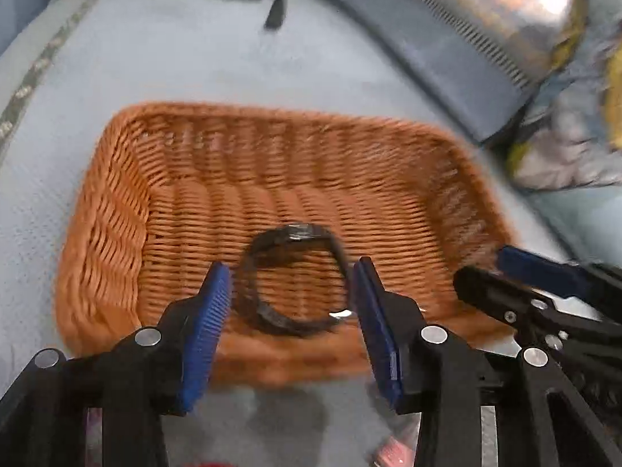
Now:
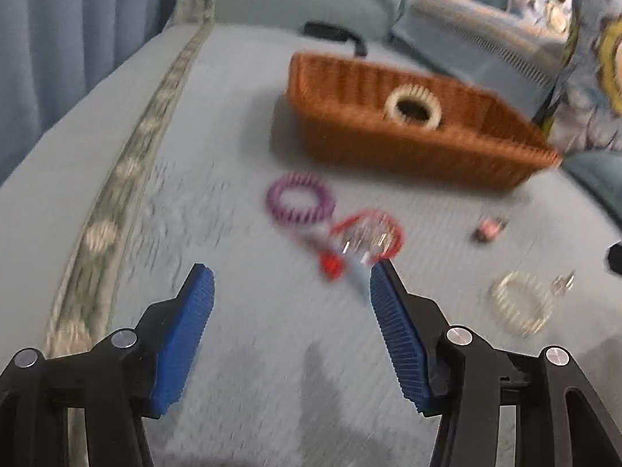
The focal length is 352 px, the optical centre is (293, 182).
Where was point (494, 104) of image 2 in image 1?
[452, 155]
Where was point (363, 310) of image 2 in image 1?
out of view
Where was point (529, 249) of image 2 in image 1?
hidden
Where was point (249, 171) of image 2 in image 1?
hidden
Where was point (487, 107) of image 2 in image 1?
[440, 156]
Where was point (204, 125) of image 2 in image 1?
[9, 255]
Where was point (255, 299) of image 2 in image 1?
out of view
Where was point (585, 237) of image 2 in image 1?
hidden
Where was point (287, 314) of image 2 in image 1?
out of view
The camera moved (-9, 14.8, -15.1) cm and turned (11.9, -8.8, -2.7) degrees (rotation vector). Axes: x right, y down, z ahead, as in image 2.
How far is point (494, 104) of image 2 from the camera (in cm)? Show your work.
In image 1: (452, 155)
Lens distortion: too large to triangulate
Depth by eye: about 41.3 cm
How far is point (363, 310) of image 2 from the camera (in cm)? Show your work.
In image 1: out of view, so can't triangulate
Depth by eye: about 19.3 cm
